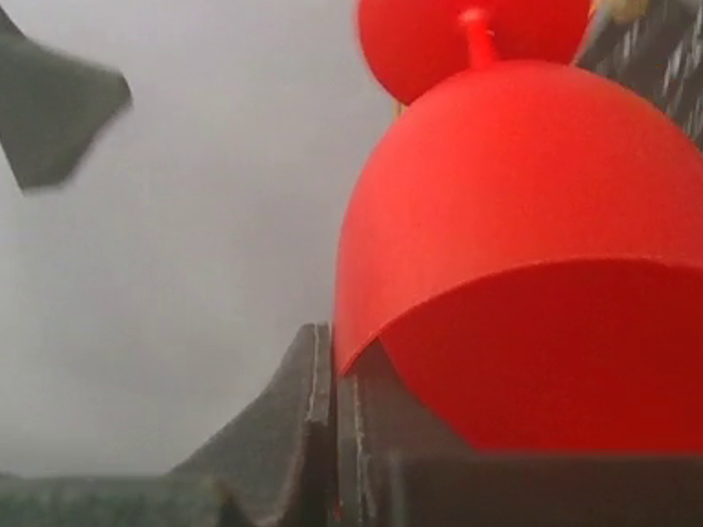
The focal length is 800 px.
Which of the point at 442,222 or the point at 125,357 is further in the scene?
the point at 125,357

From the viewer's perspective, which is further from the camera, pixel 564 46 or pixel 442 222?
pixel 564 46

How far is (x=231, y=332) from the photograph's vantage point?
3.002 ft

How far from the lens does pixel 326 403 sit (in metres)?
0.101

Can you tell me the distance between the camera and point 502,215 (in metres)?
0.111

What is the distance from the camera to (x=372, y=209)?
0.441 ft

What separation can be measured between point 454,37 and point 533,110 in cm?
11.8

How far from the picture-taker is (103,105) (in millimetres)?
295

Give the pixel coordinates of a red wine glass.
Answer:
(561, 268)

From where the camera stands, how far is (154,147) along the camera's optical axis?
77.0 cm

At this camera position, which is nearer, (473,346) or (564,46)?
(473,346)

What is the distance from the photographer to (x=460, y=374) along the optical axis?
11.4cm

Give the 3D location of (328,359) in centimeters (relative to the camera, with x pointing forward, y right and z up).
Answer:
(12.0, -0.3, -1.4)

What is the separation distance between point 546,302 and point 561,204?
0.015 meters

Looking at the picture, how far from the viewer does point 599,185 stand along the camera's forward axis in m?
0.114

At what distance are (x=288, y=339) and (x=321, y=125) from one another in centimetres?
27.0

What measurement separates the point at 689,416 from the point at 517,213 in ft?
0.137

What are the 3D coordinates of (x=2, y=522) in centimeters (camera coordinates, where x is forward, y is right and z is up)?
(3.3, -1.4, -1.1)
